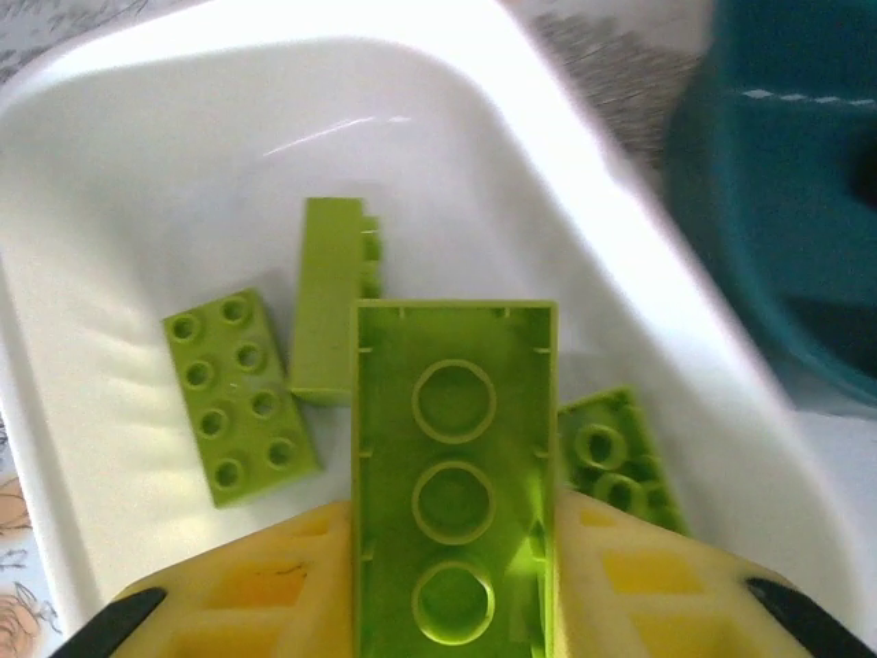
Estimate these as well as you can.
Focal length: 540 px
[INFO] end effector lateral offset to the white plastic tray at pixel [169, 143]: 96 millimeters to the left
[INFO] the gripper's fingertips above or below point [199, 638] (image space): Above
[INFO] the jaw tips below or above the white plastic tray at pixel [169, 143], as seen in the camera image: Below
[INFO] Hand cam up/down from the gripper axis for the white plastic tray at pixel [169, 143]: Up
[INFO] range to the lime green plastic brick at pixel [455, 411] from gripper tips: 22 millimeters
